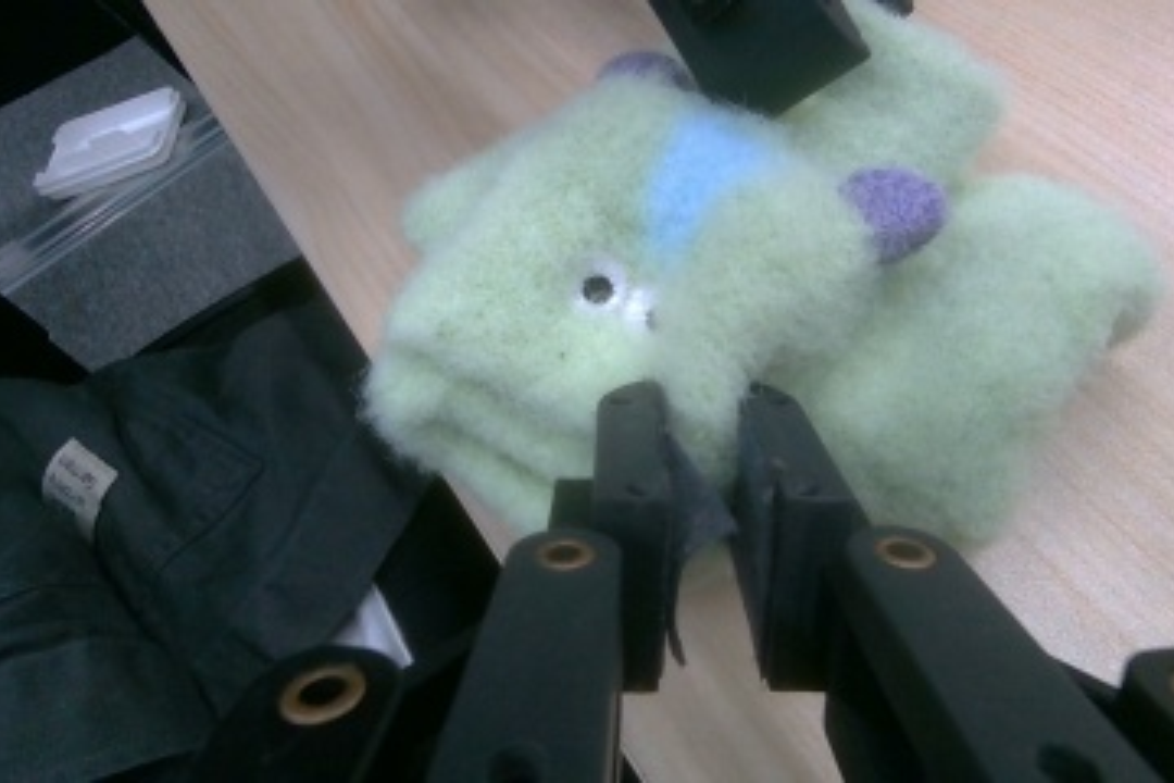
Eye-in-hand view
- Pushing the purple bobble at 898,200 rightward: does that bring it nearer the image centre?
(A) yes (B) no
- B
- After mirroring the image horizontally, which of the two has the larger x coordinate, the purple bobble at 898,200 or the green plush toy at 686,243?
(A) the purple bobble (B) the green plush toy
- B
